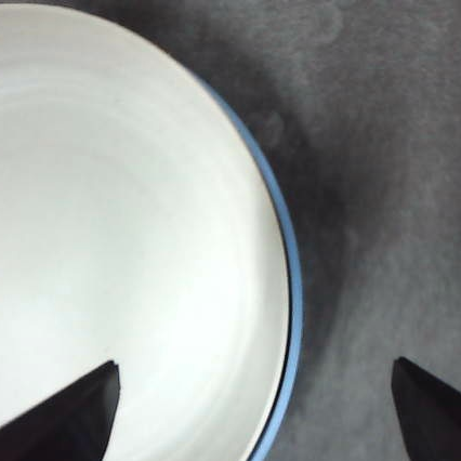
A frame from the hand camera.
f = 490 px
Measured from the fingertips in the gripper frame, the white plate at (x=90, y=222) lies 0.068 meters to the left, 0.013 meters up and 0.090 meters forward.
